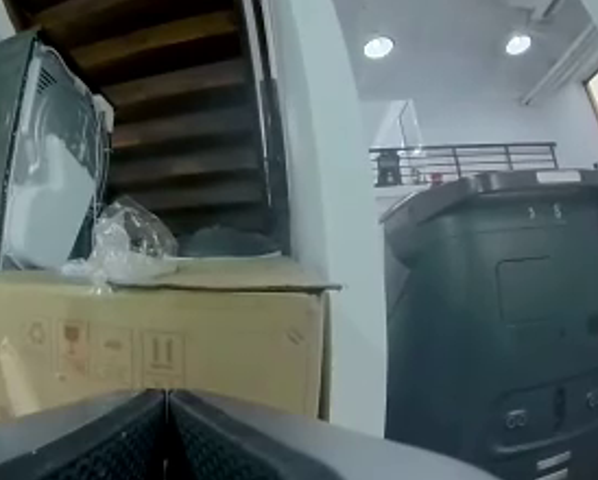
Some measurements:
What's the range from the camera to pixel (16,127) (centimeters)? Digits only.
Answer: 68.1
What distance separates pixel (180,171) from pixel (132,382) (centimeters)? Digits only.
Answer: 187.5
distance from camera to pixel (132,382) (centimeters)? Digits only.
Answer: 32.2
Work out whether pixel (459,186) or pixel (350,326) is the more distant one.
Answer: pixel (459,186)
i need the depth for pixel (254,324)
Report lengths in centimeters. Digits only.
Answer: 33.6
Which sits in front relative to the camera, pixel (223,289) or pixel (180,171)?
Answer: pixel (223,289)
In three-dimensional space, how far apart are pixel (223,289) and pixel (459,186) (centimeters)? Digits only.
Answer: 57.0
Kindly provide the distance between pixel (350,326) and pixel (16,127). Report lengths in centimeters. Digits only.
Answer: 100.5
